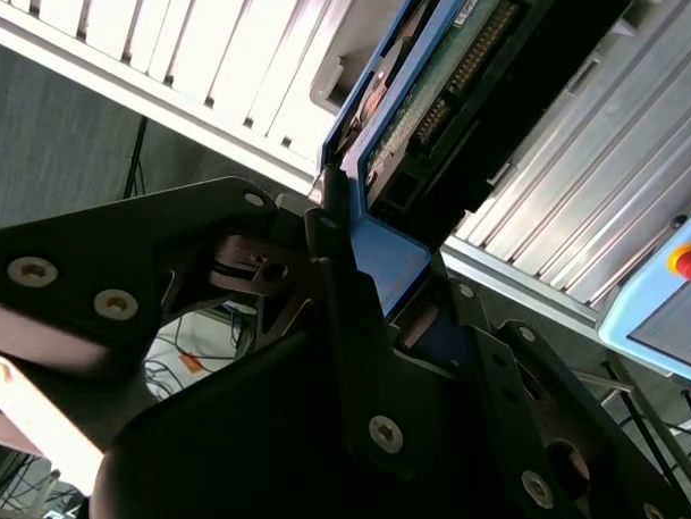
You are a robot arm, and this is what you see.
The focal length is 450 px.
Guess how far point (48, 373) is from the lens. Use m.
0.068 m.
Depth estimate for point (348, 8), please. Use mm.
370 mm.
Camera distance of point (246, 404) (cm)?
6.9 cm.
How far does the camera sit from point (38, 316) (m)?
0.064 m.
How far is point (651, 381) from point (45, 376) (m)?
2.103 m.
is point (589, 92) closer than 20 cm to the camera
Nope.
